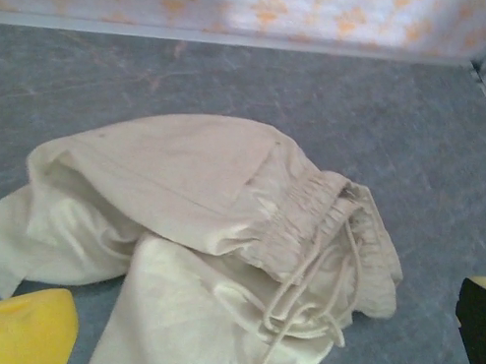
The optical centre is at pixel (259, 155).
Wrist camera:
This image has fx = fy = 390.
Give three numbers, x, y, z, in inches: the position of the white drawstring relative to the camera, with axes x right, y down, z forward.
(2.3, 5.5, 13.6)
